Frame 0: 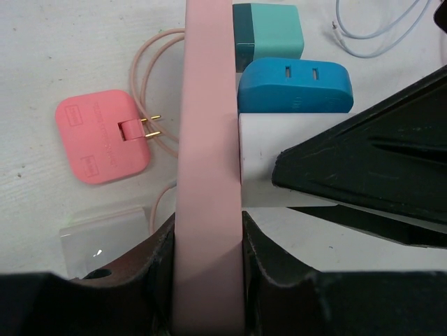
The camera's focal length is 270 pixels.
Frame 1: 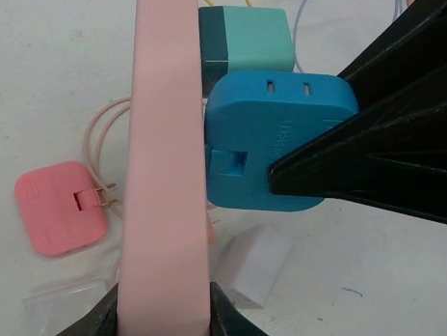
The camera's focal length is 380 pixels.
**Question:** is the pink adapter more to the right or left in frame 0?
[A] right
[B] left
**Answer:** B

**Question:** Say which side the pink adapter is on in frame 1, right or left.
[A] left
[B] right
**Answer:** A

